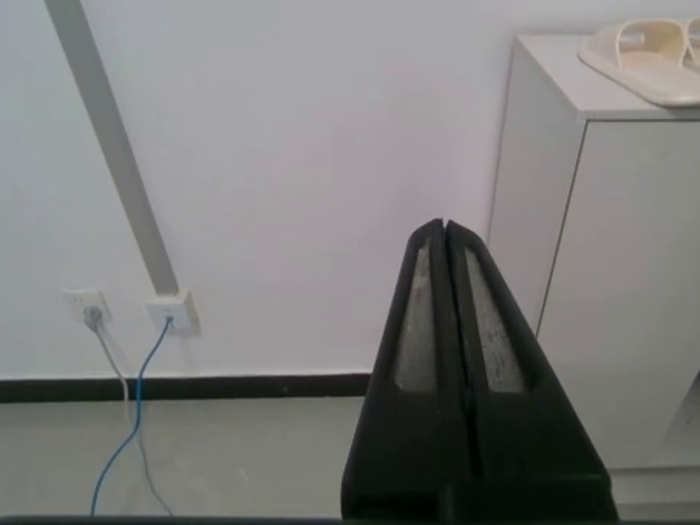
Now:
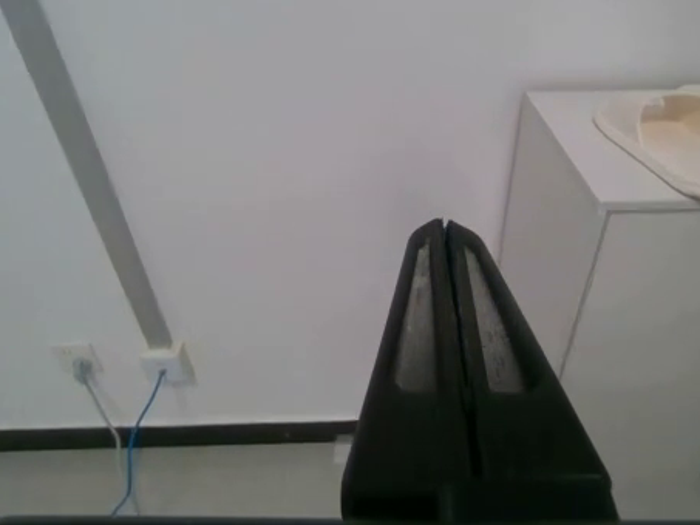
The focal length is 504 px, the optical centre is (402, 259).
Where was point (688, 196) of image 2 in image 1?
[661, 106]
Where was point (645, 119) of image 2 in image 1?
[624, 47]
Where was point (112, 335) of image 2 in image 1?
[121, 282]
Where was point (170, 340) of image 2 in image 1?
[177, 287]
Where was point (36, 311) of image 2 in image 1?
[49, 256]
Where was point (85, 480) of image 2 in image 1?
[94, 430]
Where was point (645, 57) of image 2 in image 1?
[628, 5]
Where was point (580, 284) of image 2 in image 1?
[564, 196]
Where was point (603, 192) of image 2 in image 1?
[583, 101]
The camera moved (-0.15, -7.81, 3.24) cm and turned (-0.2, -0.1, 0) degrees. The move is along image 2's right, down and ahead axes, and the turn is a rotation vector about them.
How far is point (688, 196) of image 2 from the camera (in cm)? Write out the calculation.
Match in image 1: (661, 106)
Lens distortion: small
Corrected for the turn = (661, 106) rotated by (0.2, 0.1, 0) degrees = (662, 104)
Shift in y = 104 - 196 = -92 px
Pixels from centre = 104 - 259 = -155 px
Depth = (focal length * move down - pixels from centre * move ahead) / shift = (504 * (-7.81) - (-155) * 3.24) / (-92) = (-3936.24 - (-502.2)) / (-92) = -3434.04 / (-92) = 37.3 cm
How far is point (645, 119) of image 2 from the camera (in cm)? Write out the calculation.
Match in image 1: (624, 47)
Lens distortion: small
Corrected for the turn = (624, 47) rotated by (0.2, 0.1, 0) degrees = (625, 45)
Shift in y = 45 - 119 = -74 px
Pixels from centre = 45 - 259 = -214 px
Depth = (focal length * move down - pixels from centre * move ahead) / shift = (504 * (-7.81) - (-214) * 3.24) / (-74) = (-3936.24 - (-693.36)) / (-74) = -3242.88 / (-74) = 43.8 cm
